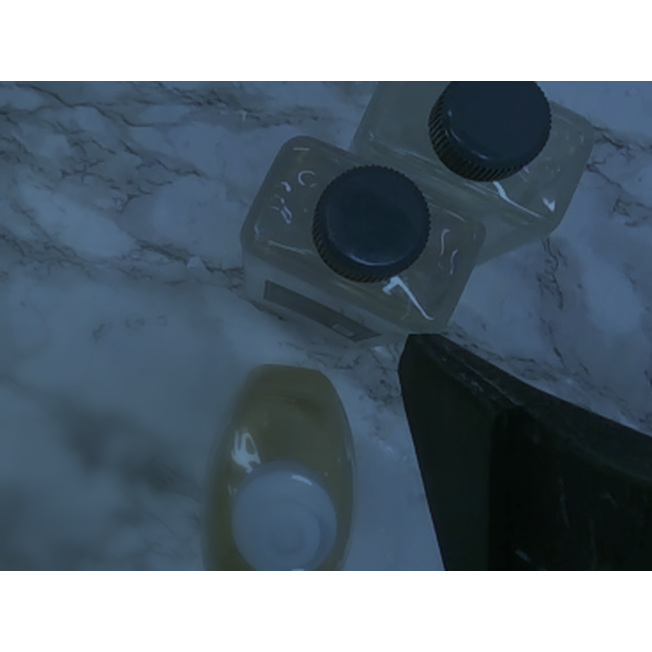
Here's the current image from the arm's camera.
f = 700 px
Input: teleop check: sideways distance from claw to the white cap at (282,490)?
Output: Right 2.2cm
